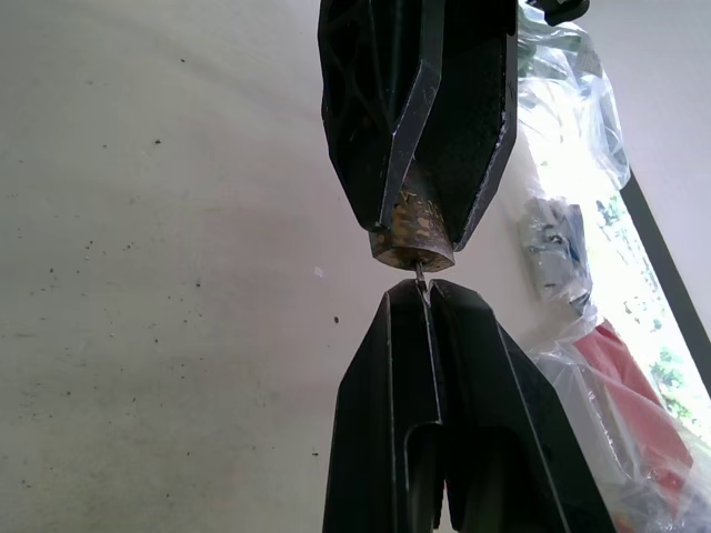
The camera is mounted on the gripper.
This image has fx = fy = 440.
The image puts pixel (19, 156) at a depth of 14.1 cm.
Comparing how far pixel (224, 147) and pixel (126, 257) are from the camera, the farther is pixel (224, 147).
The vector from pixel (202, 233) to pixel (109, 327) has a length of 5.6 cm.
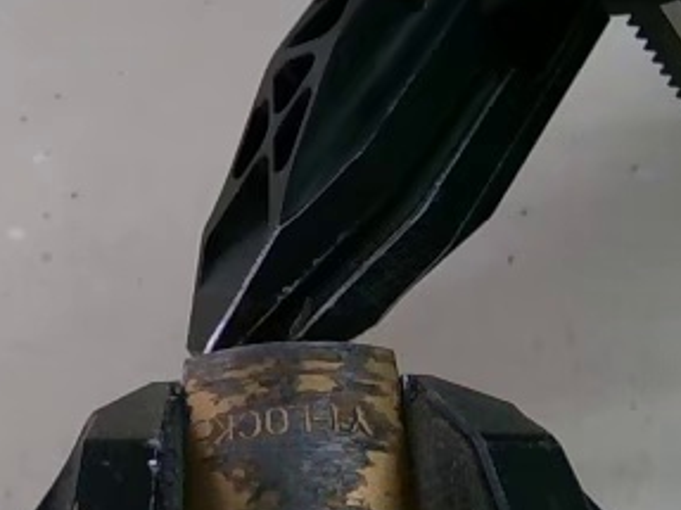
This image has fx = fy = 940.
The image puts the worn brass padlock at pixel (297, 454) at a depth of 9.0 cm.
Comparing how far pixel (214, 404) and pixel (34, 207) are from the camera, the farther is pixel (34, 207).
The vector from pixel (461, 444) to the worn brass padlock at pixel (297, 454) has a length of 1.7 cm.
